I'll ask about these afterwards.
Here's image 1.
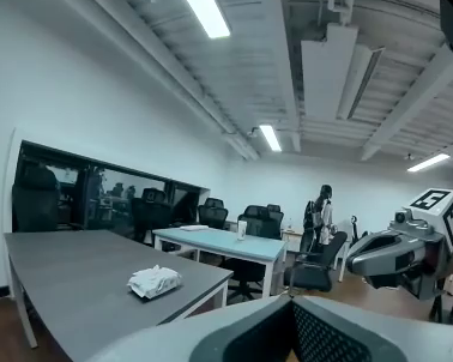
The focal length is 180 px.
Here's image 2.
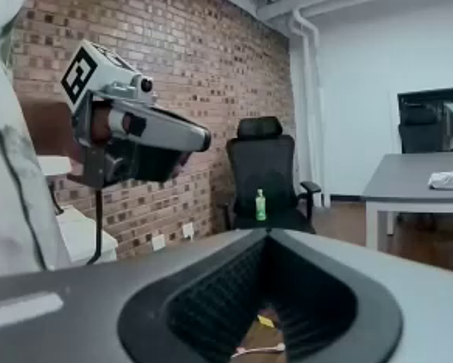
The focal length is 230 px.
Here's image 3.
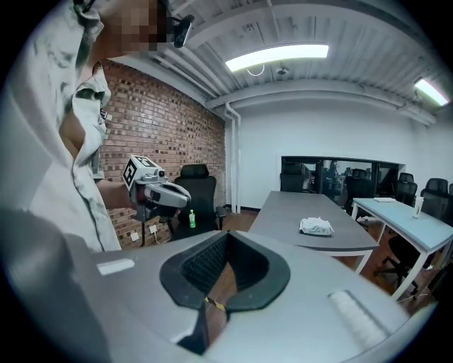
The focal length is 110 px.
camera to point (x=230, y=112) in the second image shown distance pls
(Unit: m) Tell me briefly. Somewhere near 1.97 m.
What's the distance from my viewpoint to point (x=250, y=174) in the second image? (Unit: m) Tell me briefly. Looks like 1.68 m.
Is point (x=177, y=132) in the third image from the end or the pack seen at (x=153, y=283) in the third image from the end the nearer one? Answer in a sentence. It's the pack seen at (x=153, y=283) in the third image from the end.
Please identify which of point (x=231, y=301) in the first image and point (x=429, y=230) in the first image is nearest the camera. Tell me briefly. point (x=429, y=230) in the first image
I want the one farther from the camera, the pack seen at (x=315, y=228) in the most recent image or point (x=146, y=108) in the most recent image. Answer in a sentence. I think point (x=146, y=108) in the most recent image.
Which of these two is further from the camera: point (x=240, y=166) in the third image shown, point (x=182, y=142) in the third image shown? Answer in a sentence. The more distant is point (x=240, y=166) in the third image shown.
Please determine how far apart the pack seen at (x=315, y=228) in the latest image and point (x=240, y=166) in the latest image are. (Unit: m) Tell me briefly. 1.88 m
